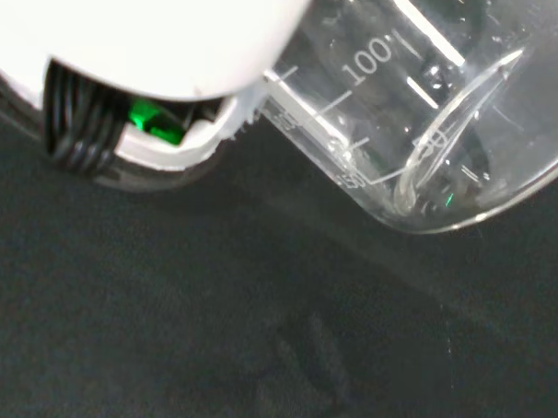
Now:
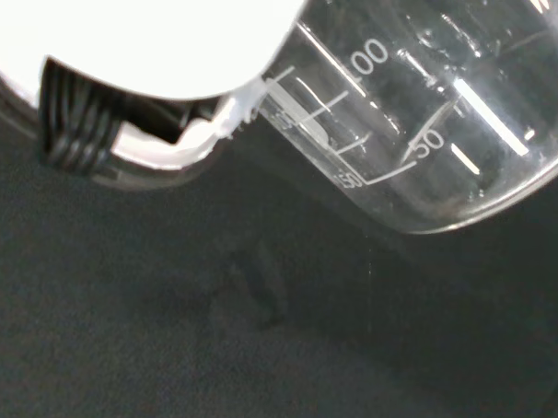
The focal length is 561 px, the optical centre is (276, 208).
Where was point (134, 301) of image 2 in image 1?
[171, 384]
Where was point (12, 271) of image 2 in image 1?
[40, 349]
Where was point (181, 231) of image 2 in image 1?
[222, 302]
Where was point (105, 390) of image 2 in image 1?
out of view
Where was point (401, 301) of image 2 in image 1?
[491, 386]
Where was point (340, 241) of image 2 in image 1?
[408, 312]
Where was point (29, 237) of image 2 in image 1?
[60, 311]
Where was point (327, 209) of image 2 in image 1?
[389, 274]
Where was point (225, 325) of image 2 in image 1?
[275, 414]
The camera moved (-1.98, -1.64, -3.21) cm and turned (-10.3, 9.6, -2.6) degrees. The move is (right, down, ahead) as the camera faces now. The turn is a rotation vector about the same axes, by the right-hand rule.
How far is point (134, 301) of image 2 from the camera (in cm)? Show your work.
Match in image 1: (171, 384)
Lens distortion: small
Without the rotation = (171, 384) rotated by (10.3, -9.6, 2.6) degrees = (70, 276)
Shift in x = 70 − 134 = -64 px
Pixels from centre = 70 − 276 = -206 px
Depth = (focal length × move right − pixels from centre × move ahead) / shift = (561 × (-1.98) − (-206) × (-3.21)) / (-64) = (-1110.78 − 661.26) / (-64) = -1772.04 / (-64) = 27.7 cm
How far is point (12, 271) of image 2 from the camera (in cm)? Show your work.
Match in image 1: (40, 349)
Lens distortion: small
Without the rotation = (40, 349) rotated by (10.3, -9.6, 2.6) degrees = (-76, 239)
Shift in x = -76 − 12 = -88 px
Pixels from centre = -76 − 276 = -352 px
Depth = (focal length × move right − pixels from centre × move ahead) / shift = (561 × (-1.98) − (-352) × (-3.21)) / (-88) = (-1110.78 − 1129.92) / (-88) = -2240.7 / (-88) = 25.5 cm
